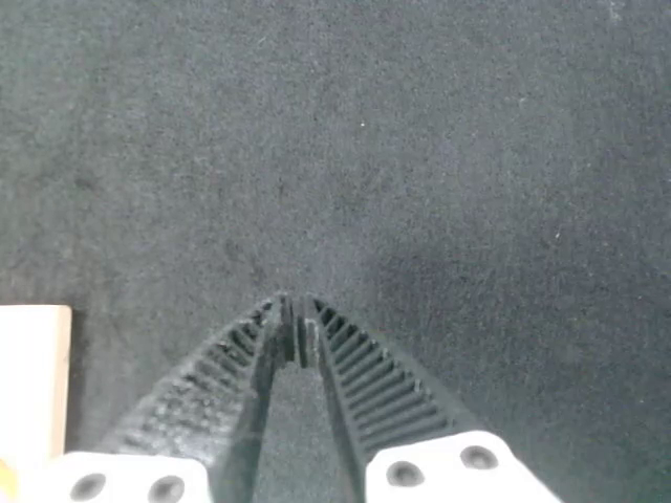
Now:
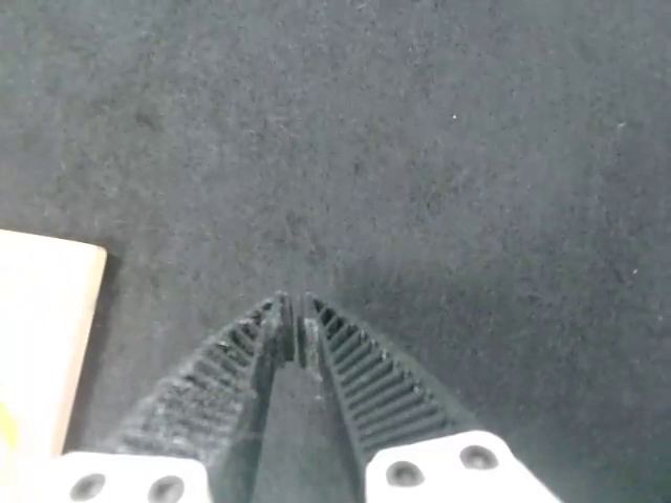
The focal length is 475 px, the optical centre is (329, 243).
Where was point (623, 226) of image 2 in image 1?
[538, 195]
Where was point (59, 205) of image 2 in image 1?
[23, 275]
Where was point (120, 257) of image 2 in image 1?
[83, 311]
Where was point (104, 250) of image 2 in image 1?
[68, 308]
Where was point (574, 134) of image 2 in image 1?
[477, 118]
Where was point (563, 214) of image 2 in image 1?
[479, 194]
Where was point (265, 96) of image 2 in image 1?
[188, 140]
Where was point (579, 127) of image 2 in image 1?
[481, 110]
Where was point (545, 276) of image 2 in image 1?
[472, 255]
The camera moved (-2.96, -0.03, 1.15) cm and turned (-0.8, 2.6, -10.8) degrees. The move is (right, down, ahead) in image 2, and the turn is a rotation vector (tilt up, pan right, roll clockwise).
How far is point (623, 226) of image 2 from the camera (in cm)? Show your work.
In image 1: (538, 195)
Lens distortion: small
Without the rotation = (538, 195) rotated by (0.8, -2.6, 10.8) degrees = (519, 227)
Parallax in x = 519 - 623 = -104 px
Pixels from centre = 519 - 329 = 190 px
Depth = (focal length · move right - pixels from centre · move ahead) / parallax = (475 · (-2.96) - 190 · 1.15) / (-104) = (-1406 - 218.5) / (-104) = -1624.5 / (-104) = 15.6 cm
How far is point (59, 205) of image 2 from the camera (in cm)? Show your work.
In image 1: (23, 275)
Lens distortion: small
Without the rotation = (23, 275) rotated by (0.8, -2.6, 10.8) degrees = (-8, 208)
Parallax in x = -8 - 59 = -67 px
Pixels from centre = -8 - 329 = -337 px
Depth = (focal length · move right - pixels from centre · move ahead) / parallax = (475 · (-2.96) - (-337) · 1.15) / (-67) = (-1406 - (-387.55)) / (-67) = -1018.45 / (-67) = 15.2 cm
